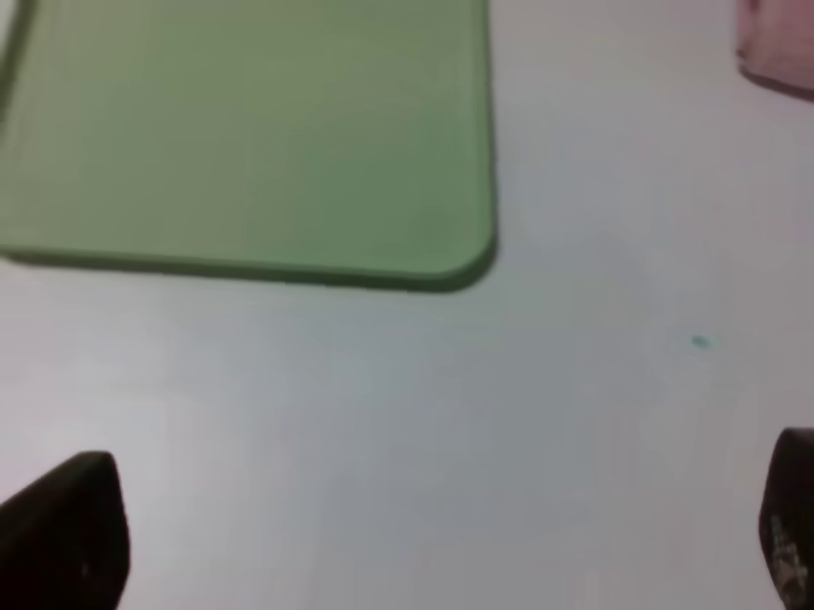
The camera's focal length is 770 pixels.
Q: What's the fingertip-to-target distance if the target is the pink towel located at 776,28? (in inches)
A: Something like 17 inches.
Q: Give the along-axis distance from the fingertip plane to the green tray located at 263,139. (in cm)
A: 29 centimeters from the fingertips.
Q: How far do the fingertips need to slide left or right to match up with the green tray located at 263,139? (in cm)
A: About 8 centimeters to the left.
